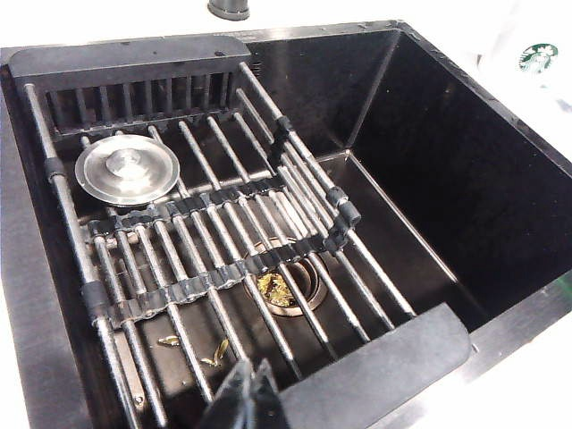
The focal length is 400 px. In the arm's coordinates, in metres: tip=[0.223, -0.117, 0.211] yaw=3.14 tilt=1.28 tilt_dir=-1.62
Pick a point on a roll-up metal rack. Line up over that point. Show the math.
Roll-up metal rack: pixel (206, 223)
Spot straight below the gripper: below the picture
Gap right in the picture ≈ -0.045 m
Gap up in the picture ≈ 0.212 m
Picture right, in the arm's axes = (cos(yaw), sin(yaw)) = (cos(3.14), sin(3.14)) = (-1.000, 0.002)
Picture up, in the arm's axes = (-sin(yaw), cos(yaw)) = (-0.002, -1.000)
Move = gap right × picture right + gap up × picture up = -0.045 × (-1.000, 0.002) + 0.212 × (-0.002, -1.000) = (0.045, -0.212) m
Goal = tip + move = (0.223, -0.117) + (0.045, -0.212) = (0.268, -0.329) m
Distance to move = √(0.045² + (-0.212)²) = 0.217 m
Lined up to begin with (within 0.02 m)? 0.217 ≥ 0.02, so no
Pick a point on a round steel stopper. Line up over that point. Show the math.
Round steel stopper: pixel (127, 166)
Spot straight below the gripper: below the picture
Gap right in the picture ≈ -0.118 m
Gap up in the picture ≈ 0.240 m
Picture right, in the arm's axes = (cos(yaw), sin(yaw)) = (cos(3.14), sin(3.14)) = (-1.000, 0.002)
Picture up, in the arm's axes = (-sin(yaw), cos(yaw)) = (-0.002, -1.000)
Move = gap right × picture right + gap up × picture up = -0.118 × (-1.000, 0.002) + 0.240 × (-0.002, -1.000) = (0.118, -0.240) m
Goal = tip + move = (0.223, -0.117) + (0.118, -0.240) = (0.341, -0.357) m
Distance to move = √(0.118² + (-0.240)²) = 0.267 m
Lined up to begin with (within 0.02 m)? 0.267 ≥ 0.02, so no
